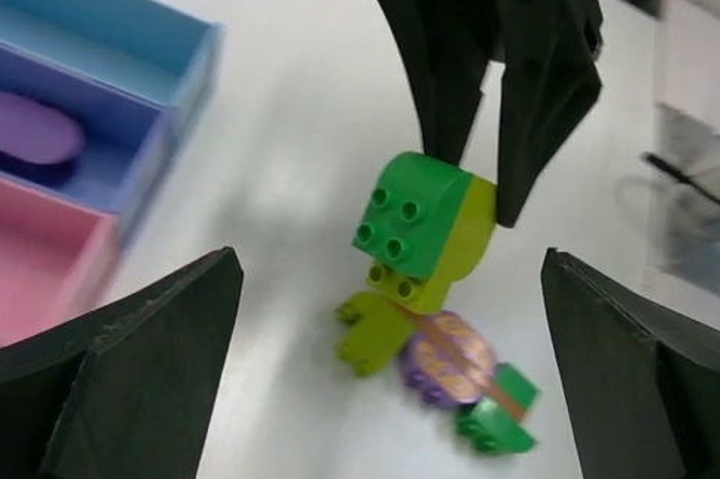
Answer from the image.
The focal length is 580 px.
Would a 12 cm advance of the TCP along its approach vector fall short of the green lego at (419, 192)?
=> nope
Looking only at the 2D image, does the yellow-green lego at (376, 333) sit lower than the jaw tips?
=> Yep.
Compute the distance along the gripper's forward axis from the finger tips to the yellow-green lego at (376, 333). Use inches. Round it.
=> 4 in along the approach axis.
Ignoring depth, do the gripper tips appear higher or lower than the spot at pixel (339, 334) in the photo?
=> In the photo, the gripper tips appear higher than the spot at pixel (339, 334).
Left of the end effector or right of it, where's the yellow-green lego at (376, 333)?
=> My answer: left.
